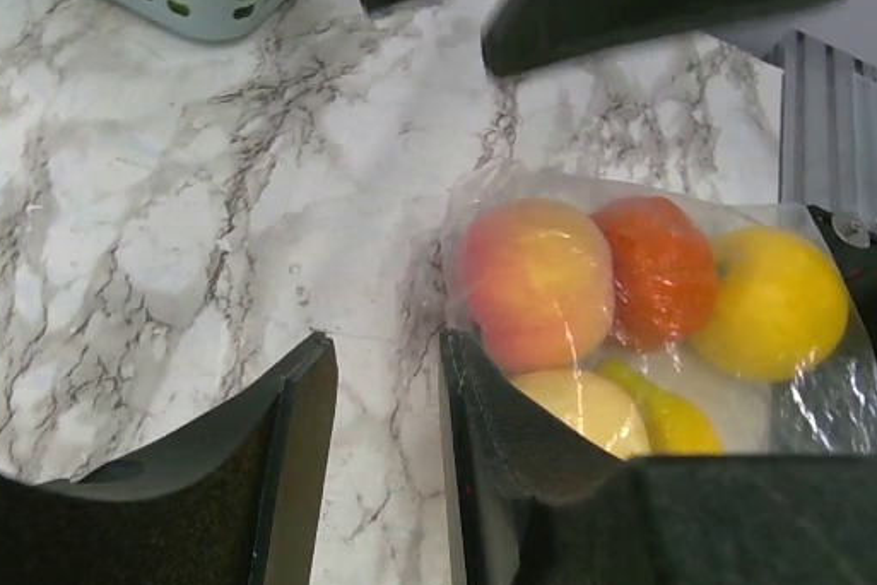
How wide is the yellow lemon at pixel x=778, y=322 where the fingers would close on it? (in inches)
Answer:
2.6 inches
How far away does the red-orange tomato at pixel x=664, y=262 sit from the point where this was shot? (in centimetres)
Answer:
32.3 centimetres
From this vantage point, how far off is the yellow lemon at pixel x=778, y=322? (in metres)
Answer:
0.328 metres
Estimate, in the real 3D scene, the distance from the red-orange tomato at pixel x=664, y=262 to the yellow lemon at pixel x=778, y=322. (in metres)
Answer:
0.066 metres
